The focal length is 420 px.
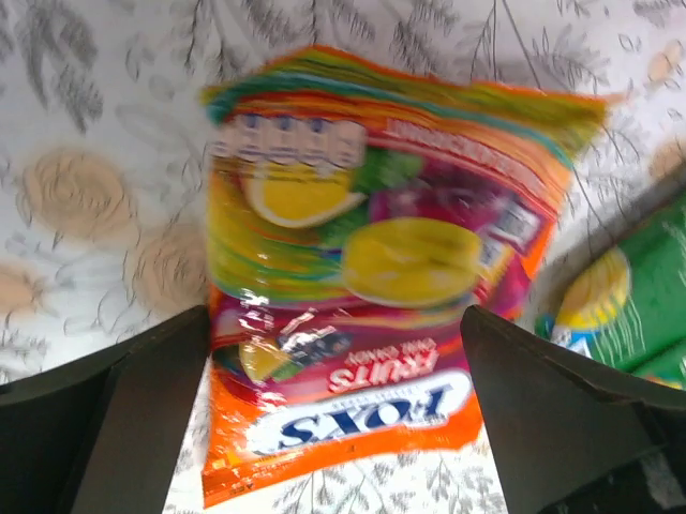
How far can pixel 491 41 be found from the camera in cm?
14.0

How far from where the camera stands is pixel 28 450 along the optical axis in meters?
0.064

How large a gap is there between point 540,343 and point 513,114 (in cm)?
7.6

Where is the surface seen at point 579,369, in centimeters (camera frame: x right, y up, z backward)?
(5.0, -2.3, -8.8)

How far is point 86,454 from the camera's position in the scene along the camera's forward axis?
79 mm

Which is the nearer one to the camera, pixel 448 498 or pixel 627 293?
pixel 627 293

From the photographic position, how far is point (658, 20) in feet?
0.509

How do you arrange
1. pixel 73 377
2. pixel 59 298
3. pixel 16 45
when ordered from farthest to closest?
pixel 59 298, pixel 16 45, pixel 73 377

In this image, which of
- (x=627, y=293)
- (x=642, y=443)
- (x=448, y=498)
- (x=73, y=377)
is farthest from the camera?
(x=448, y=498)

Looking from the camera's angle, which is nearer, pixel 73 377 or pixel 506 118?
pixel 73 377

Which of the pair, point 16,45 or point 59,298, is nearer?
point 16,45

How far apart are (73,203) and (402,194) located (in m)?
0.099

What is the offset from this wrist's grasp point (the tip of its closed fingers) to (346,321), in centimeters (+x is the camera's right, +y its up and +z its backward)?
(0.4, -0.1, 0.7)

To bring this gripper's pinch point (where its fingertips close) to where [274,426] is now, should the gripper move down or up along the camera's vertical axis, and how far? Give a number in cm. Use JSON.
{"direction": "down", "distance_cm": 4.3}

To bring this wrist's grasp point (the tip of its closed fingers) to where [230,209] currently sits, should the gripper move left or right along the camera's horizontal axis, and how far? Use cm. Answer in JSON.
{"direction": "left", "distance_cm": 3.1}

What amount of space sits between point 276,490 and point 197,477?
4.0cm

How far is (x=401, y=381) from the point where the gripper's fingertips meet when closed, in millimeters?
39

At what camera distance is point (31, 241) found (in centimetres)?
12.3

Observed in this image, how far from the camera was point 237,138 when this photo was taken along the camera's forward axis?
0.121m

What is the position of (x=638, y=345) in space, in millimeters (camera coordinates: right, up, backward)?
(135, -38, -191)

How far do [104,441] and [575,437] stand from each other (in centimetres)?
9.4

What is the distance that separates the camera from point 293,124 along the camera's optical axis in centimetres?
12.1

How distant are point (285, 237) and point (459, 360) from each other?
0.286 feet

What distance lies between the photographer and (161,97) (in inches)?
4.65

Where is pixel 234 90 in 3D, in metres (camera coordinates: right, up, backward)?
(-0.033, 0.051, -0.122)

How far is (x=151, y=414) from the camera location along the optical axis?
4.12 inches
